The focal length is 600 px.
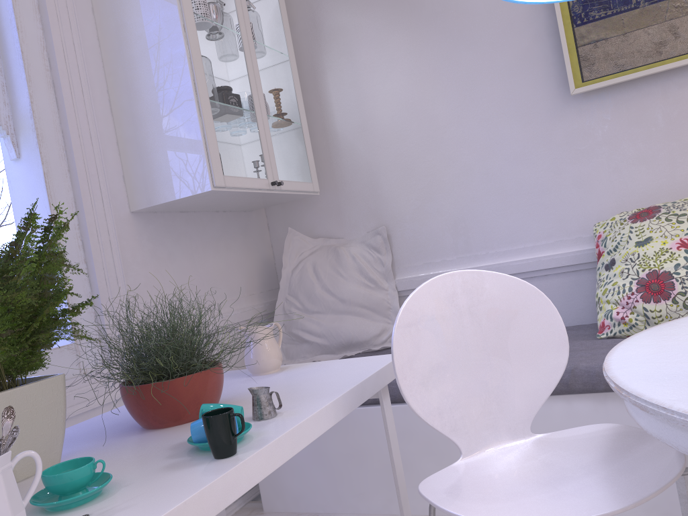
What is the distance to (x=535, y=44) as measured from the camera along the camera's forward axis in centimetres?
248

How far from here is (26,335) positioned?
1119 mm

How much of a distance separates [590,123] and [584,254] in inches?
21.1

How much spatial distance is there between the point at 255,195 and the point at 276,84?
0.54 m

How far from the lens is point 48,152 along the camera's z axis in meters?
2.00

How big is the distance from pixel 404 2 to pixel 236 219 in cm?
126

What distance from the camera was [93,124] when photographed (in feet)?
6.98

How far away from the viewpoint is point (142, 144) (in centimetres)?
219

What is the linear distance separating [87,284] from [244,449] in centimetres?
125

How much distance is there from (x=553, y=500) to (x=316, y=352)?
1.70 metres

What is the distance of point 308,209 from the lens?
9.80 feet

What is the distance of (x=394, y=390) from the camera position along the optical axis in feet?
6.76

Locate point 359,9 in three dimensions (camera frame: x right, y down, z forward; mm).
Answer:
(71, -1164, 2793)

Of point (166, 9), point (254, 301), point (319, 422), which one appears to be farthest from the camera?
point (254, 301)

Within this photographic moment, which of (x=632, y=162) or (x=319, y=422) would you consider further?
(x=632, y=162)

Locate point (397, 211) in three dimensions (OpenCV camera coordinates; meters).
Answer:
(0.25, -0.22, 2.79)

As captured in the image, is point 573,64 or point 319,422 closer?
point 319,422

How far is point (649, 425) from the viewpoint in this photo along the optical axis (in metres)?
0.95

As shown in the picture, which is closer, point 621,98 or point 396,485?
point 396,485

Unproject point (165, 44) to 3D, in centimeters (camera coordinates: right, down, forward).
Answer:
(-63, -75, 211)

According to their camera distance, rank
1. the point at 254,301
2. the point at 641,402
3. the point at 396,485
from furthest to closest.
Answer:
the point at 254,301 → the point at 396,485 → the point at 641,402

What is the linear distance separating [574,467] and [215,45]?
1.85 m

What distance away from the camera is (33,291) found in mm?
1087
